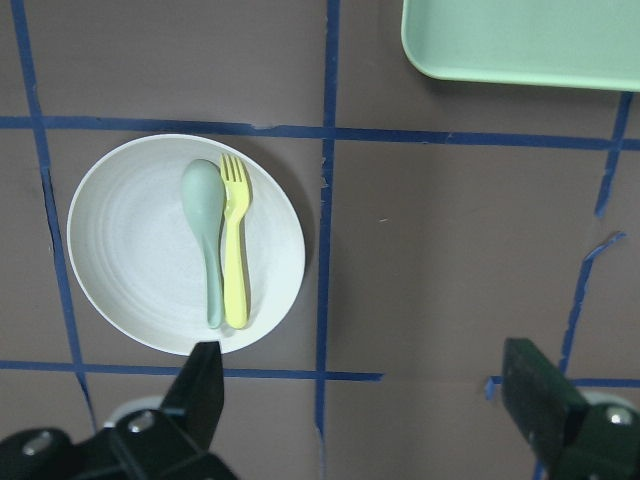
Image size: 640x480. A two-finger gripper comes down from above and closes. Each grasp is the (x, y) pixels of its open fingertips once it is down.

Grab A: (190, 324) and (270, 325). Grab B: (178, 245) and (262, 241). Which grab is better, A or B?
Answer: B

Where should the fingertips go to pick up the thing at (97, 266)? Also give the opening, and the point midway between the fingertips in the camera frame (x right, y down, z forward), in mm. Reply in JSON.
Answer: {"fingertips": [[179, 240], [258, 244]], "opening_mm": 70, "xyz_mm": [-97, 3, 417]}

